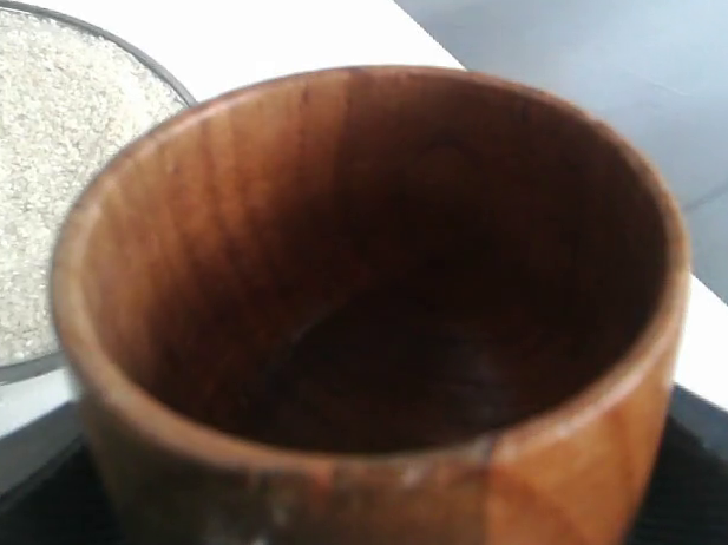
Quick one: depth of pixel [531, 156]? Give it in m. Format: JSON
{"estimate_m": 0.094}
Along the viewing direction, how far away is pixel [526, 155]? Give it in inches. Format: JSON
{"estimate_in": 3.7}
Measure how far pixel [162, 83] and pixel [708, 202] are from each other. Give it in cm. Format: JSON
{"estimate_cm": 58.2}
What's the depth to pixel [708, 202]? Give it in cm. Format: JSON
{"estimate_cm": 64.3}
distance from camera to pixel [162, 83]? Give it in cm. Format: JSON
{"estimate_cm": 35.4}
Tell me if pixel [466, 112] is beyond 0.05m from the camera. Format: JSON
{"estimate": true}
